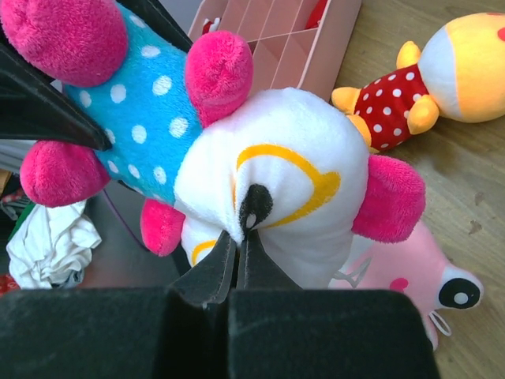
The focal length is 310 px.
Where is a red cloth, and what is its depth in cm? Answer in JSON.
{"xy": [387, 100], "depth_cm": 31.2}
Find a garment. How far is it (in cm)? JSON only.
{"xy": [51, 245], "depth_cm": 67.9}
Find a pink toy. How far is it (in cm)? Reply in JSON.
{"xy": [413, 268], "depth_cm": 24.1}
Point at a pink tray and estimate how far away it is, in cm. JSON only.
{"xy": [297, 57], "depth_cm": 43.1}
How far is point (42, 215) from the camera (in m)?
0.713
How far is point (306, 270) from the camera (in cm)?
14.0
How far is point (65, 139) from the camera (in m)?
0.138
